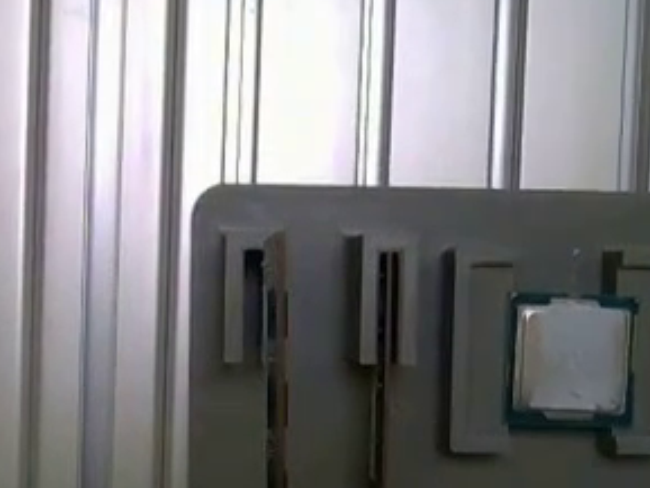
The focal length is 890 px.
**Could you tell me whether the square silver processor near (574,342) would fit into a gap 70 millimetres wide? Yes or no?**
yes

**How far is the square silver processor near (574,342) from where the picture was taken? A rough figure will do. Tell me briefly.**
The square silver processor near (574,342) lies at roughly 242 millimetres from the camera.

